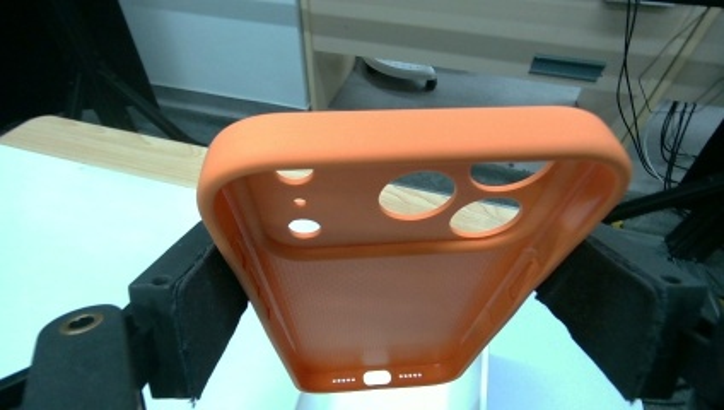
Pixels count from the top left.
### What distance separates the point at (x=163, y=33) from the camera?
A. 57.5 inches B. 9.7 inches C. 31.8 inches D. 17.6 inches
A.

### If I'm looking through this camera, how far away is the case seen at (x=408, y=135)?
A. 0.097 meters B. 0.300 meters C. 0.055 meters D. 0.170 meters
C.

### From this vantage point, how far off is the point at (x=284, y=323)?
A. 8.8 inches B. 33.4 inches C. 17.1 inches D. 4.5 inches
D.

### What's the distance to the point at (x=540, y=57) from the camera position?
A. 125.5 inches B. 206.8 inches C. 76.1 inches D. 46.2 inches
D.

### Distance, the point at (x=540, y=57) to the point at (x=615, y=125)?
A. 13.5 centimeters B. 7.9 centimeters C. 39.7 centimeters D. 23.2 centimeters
C.

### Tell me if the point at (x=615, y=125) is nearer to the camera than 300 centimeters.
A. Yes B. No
A.

